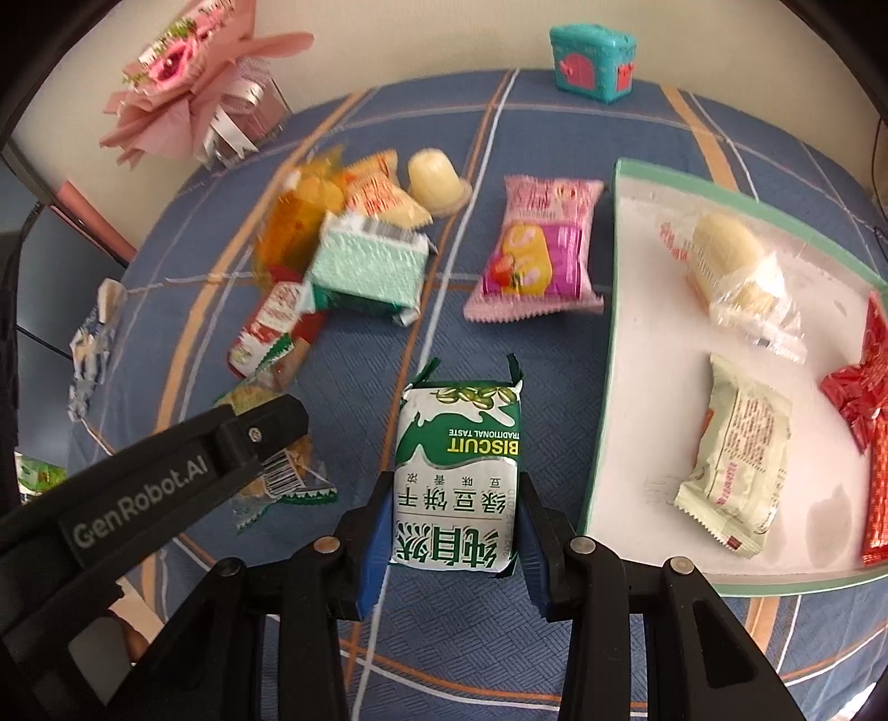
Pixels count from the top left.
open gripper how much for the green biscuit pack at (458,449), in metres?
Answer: 0.038 m
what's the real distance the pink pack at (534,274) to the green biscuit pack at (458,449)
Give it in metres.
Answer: 0.088 m
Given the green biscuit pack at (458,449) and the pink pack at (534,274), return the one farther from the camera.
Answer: the pink pack
